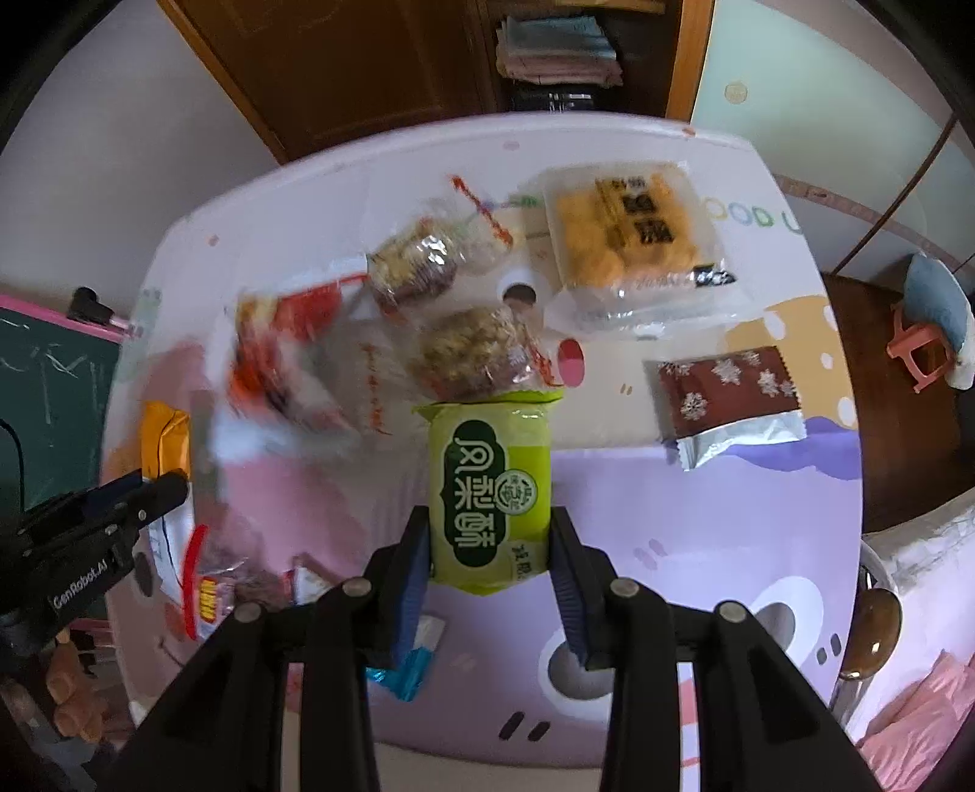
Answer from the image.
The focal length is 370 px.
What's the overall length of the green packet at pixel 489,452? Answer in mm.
approximately 58 mm

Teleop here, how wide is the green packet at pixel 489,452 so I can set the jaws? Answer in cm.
approximately 3.7 cm

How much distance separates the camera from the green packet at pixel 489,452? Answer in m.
approximately 0.111 m

